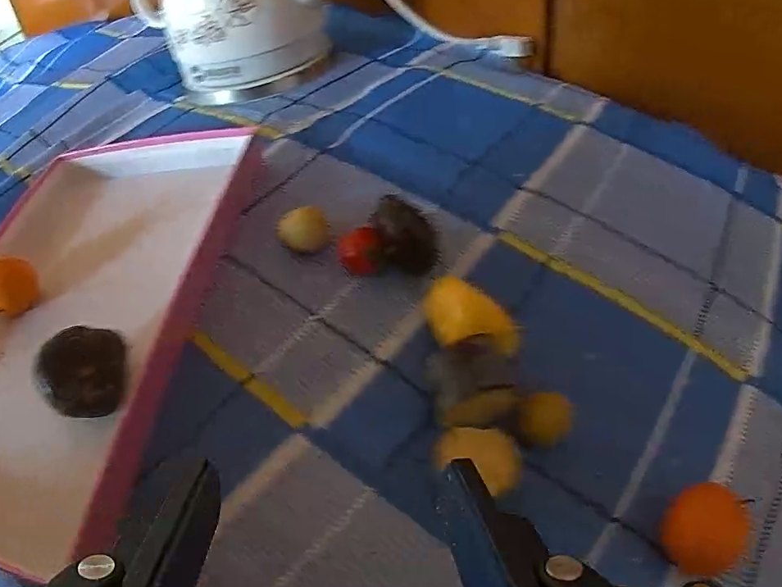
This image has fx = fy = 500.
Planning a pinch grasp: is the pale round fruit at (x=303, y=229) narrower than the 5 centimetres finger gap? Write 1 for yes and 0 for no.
1

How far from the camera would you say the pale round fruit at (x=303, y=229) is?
~27.1 centimetres.

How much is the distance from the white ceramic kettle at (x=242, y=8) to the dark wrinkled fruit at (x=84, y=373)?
~31.7 centimetres.

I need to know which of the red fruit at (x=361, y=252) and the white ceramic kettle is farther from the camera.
The white ceramic kettle.

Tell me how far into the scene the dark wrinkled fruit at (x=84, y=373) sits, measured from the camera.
~22.3 centimetres.

